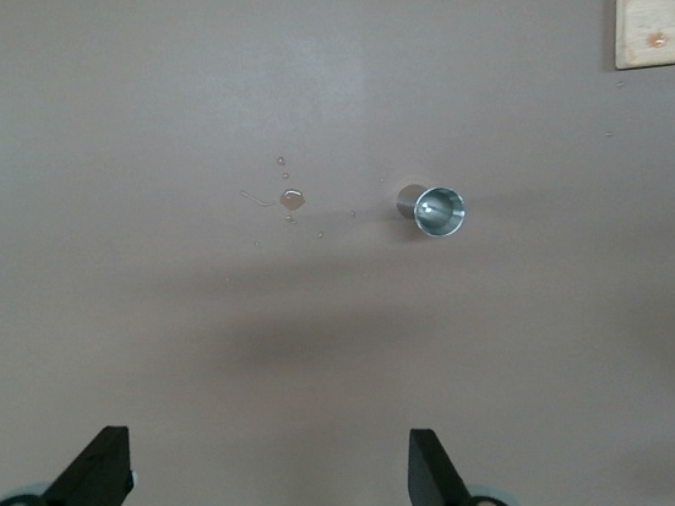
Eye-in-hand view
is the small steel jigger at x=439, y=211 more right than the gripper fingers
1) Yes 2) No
1)
